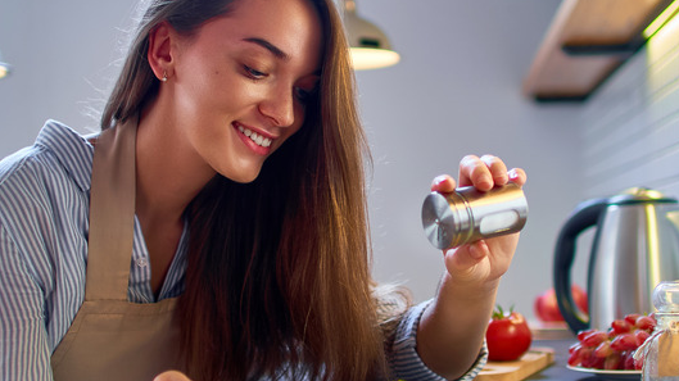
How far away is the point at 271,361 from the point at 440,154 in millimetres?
1907

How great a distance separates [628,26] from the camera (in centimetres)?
180

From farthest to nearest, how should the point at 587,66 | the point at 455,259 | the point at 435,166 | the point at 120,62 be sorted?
the point at 435,166, the point at 587,66, the point at 120,62, the point at 455,259

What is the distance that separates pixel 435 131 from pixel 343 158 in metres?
1.85

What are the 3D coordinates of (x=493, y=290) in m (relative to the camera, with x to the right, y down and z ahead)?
(0.22, 0.14, 1.18)

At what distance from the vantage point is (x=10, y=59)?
10.3 ft

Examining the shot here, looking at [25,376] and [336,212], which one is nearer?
[25,376]

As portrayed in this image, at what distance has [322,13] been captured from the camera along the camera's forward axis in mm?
1226

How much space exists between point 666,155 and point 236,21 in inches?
40.2

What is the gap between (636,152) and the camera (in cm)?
205

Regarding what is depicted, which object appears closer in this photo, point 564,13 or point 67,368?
point 67,368

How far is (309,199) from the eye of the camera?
1283 millimetres

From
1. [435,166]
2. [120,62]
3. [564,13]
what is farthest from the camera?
[435,166]

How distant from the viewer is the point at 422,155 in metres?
3.07

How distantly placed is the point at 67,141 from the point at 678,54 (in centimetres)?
113

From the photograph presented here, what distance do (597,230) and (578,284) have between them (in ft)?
4.44

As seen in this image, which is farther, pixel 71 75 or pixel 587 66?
pixel 71 75

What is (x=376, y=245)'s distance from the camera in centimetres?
306

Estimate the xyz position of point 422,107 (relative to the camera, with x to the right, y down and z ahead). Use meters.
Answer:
(0.31, -0.31, 3.07)

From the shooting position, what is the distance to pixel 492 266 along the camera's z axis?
1.15 meters

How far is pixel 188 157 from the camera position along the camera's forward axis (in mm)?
1249

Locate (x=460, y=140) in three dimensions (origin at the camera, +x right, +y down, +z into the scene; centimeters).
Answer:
(45, -19, 305)

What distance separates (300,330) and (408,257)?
6.01 ft
